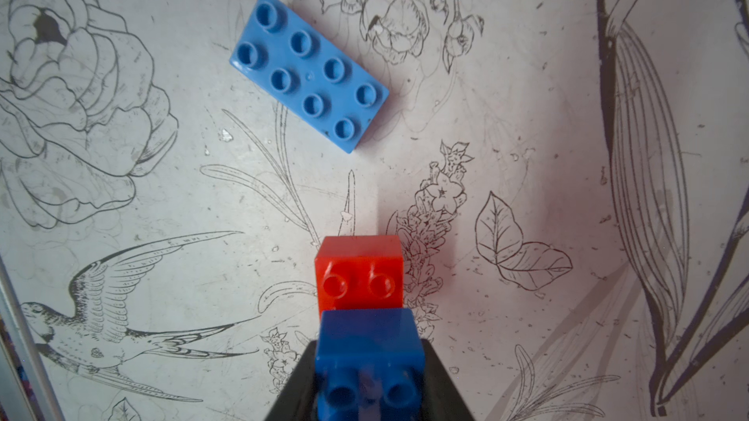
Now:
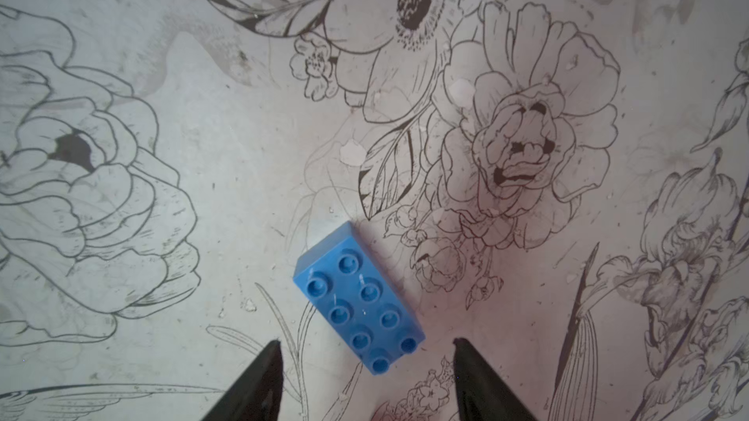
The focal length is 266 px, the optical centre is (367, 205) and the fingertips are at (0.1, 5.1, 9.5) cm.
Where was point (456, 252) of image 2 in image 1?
[409, 1]
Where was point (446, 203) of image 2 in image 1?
out of view
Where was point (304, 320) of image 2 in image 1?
[279, 138]
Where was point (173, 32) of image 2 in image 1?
out of view
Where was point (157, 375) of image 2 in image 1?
[180, 227]
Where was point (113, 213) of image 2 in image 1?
[93, 78]
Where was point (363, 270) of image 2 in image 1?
[291, 26]
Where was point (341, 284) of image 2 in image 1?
[275, 49]
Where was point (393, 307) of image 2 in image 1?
[335, 56]
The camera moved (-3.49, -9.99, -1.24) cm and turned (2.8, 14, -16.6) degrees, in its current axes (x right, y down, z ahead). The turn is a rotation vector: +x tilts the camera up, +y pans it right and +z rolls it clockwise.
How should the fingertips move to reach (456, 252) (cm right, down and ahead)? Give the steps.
Same point in image 1: (409, 1)
Lens distortion: small
With the camera's turn undone = (409, 1) rotated by (-2.8, -14, 16.6) degrees = (395, 37)
Disparity in y = 37 − 252 = -215 px
Pixels from centre = 37 − 205 = -168 px
Depth = (focal length × move down − pixels from centre × move ahead) ÷ disparity = (266 × (-9.99) − (-168) × (-1.24)) ÷ (-215) = (-2657.34 − 208.32) ÷ (-215) = -2865.66 ÷ (-215) = 13.3 cm
Right of the camera ≈ 4.4 cm
Down from the camera ≈ 2.2 cm
Offset = (right, down, depth) − fingertips = (4.4, 2.2, 13.3) − (0.1, 5.1, 9.5) = (4.3, -2.9, 3.8) cm
Between the fingers? no
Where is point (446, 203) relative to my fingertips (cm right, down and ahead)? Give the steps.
Same point in image 1: out of view, so can't triangulate
Depth ≈ 13.5 cm
Right of the camera = (x − centre x) × depth ÷ focal length = (446 − 367) × 13.5 ÷ 266 = 4.0 cm
Down from the camera = (y − centre y) × depth ÷ focal length = (203 − 205) × 13.5 ÷ 266 = -0.1 cm
Offset = (right, down, depth) − fingertips = (4.0, -0.1, 13.5) − (0.1, 5.1, 9.5) = (3.9, -5.2, 4.0) cm
Between the fingers? no
